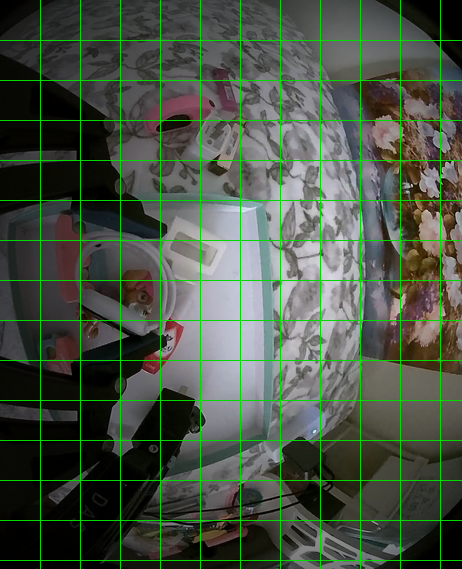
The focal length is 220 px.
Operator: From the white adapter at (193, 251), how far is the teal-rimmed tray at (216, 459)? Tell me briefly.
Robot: Just about 248 millimeters.
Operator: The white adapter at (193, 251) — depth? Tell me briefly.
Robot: Looks like 177 millimeters.
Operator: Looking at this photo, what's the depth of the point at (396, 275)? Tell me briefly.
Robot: Around 294 millimeters.
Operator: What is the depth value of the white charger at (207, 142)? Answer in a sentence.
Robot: It's about 160 millimeters away.
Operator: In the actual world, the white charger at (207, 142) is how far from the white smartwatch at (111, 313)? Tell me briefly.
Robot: Just about 157 millimeters.
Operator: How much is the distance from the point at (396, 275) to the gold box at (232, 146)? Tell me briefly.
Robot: approx 346 millimeters
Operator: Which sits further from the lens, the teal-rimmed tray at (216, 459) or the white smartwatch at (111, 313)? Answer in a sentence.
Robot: I think the teal-rimmed tray.
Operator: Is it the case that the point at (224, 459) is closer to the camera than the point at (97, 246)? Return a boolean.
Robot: False
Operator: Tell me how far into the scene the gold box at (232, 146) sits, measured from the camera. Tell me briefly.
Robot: Approximately 193 millimeters.
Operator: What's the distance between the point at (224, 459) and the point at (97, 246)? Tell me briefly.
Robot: roughly 270 millimeters
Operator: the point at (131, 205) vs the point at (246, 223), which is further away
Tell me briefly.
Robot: Looks like the point at (246, 223).
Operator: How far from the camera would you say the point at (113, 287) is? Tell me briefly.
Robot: 172 millimeters or so.
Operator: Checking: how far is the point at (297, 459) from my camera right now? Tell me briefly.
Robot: Around 228 millimeters.
